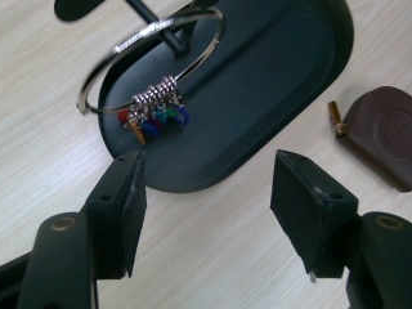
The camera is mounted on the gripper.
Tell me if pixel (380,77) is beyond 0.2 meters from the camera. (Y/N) Y
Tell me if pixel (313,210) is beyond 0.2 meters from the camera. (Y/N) N
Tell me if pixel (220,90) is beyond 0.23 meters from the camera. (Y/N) Y
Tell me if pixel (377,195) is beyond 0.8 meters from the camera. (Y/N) N
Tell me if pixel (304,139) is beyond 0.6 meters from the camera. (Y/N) N
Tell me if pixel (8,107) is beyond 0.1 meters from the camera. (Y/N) Y
